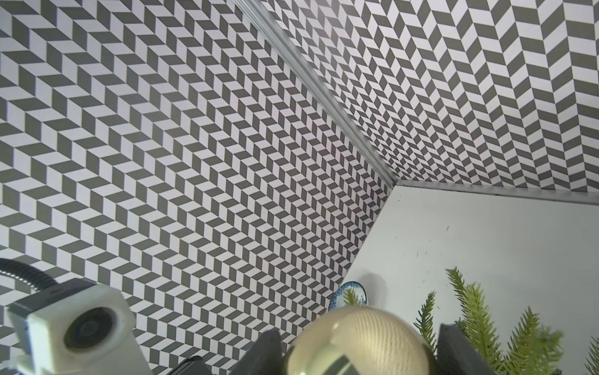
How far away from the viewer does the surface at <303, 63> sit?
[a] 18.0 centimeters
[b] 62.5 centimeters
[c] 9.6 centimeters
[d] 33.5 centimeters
b
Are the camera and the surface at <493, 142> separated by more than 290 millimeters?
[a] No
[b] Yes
b
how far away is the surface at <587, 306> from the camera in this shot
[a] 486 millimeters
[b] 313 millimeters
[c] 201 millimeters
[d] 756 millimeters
b
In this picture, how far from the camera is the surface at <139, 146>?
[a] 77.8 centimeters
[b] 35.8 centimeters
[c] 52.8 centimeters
c
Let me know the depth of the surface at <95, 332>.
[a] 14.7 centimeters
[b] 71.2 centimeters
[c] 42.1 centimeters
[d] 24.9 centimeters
a
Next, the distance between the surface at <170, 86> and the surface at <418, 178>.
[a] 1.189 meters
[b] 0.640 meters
b
